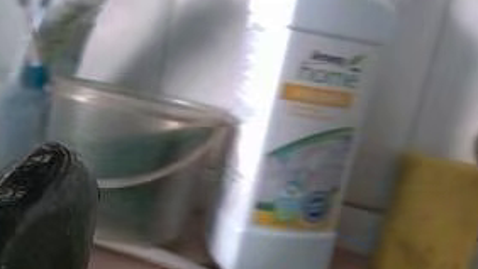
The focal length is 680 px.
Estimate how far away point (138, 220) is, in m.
0.416
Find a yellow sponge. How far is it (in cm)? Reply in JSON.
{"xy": [438, 212], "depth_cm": 46.3}
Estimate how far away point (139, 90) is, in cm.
51.7
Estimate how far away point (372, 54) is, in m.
0.405
